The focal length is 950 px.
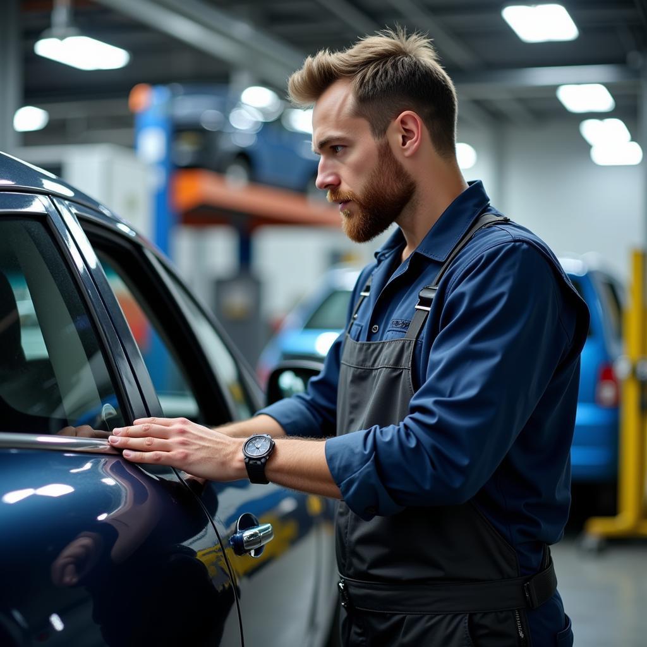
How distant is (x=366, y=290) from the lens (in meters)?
2.10

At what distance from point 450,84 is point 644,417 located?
16.8ft

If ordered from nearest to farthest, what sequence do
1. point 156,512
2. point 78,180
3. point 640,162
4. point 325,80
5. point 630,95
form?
point 156,512
point 325,80
point 78,180
point 630,95
point 640,162

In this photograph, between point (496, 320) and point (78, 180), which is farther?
point (78, 180)

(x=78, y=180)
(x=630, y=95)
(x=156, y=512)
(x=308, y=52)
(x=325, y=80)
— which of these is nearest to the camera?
(x=156, y=512)

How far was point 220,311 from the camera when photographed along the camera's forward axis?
12.4 meters

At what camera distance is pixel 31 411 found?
1690 mm

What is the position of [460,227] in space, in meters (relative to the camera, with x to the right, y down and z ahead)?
(0.27, -0.19, 1.84)

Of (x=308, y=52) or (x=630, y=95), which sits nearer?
(x=308, y=52)

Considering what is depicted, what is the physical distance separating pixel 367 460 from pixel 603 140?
20670 millimetres

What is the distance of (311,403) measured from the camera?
91.1 inches

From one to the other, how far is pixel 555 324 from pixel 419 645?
0.62m

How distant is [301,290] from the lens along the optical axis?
26.3m

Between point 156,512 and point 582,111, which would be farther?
point 582,111

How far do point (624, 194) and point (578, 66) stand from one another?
7.80 meters

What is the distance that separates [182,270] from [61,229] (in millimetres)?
19319

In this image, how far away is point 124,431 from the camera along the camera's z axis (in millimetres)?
1649

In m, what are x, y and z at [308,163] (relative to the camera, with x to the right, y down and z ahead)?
(-0.22, -2.33, 13.88)

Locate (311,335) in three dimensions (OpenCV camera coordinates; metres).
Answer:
(-0.11, 0.11, 8.21)

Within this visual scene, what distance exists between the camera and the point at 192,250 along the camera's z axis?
62.2 ft

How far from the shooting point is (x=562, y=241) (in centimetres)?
2209

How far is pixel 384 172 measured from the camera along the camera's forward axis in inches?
73.6

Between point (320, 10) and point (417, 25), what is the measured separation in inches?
55.3
